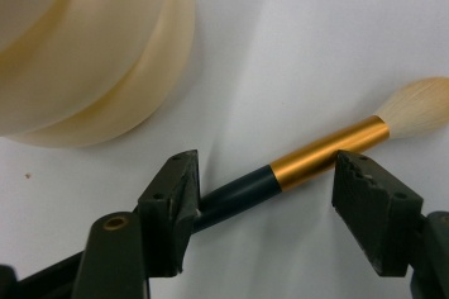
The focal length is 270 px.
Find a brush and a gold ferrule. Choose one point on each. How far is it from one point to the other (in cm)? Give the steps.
Brush: at (423, 107), depth ≈ 9.7 cm
Gold ferrule: at (310, 161), depth ≈ 9.7 cm
Difference across the image ≈ 4.5 cm
Depth difference = 9.7 − 9.7 = 0.0 cm
Distance = √(difference across the image² + depth difference²) = √(4.5² + 0.0²) = 4.5 cm
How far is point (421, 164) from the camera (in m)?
0.110
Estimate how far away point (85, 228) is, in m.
0.116
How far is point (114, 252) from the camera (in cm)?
5.5
